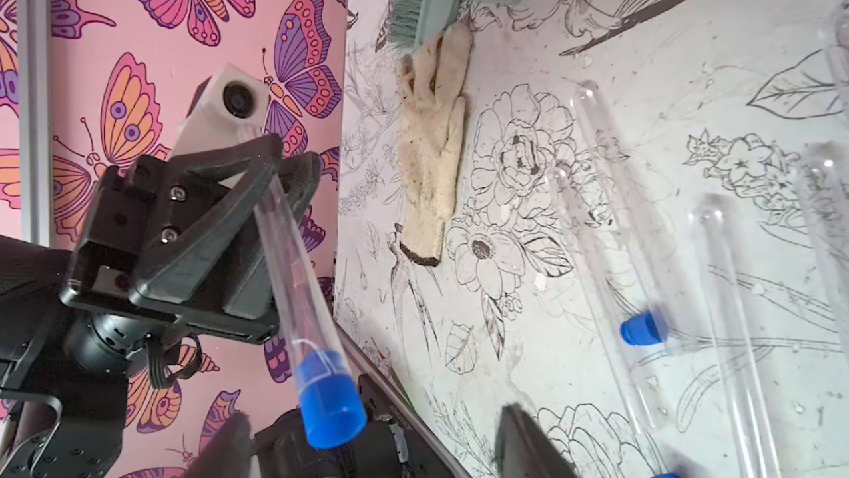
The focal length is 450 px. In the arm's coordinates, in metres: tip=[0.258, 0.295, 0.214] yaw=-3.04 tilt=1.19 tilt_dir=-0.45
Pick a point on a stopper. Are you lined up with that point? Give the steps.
Stopper: at (327, 413)
Spot straight below the gripper: (837, 331)
Offset right in the image: about -0.023 m
Offset up in the image: about -0.004 m
Image right, in the arm's axes = (cos(yaw), sin(yaw)) = (cos(-3.04), sin(-3.04)) = (-0.995, -0.101)
Image up, in the arm's axes = (-sin(yaw), cos(yaw)) = (0.101, -0.995)
Move = offset right * image right + offset up * image up = -0.023 * (-0.995, -0.101) + (-0.004) * (0.101, -0.995) = (0.022, 0.006) m
Target = tip + move = (0.258, 0.295) + (0.022, 0.006) = (0.280, 0.301) m
Distance to move = sqrt(0.022^2 + 0.006^2) = 0.023 m
Lined up (within 0.02 m)? 0.023 >= 0.02, so no
